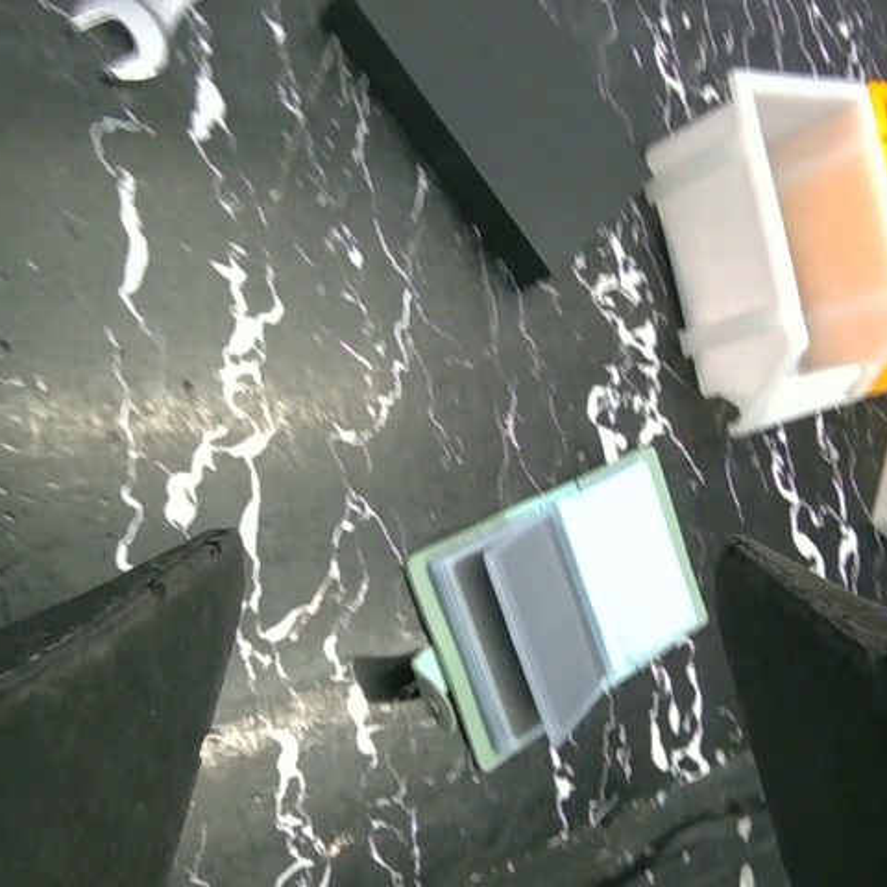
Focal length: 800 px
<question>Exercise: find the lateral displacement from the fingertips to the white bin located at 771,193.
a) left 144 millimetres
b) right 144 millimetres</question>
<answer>b</answer>
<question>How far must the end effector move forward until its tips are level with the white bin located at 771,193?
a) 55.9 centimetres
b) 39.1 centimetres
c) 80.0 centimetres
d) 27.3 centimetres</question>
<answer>d</answer>
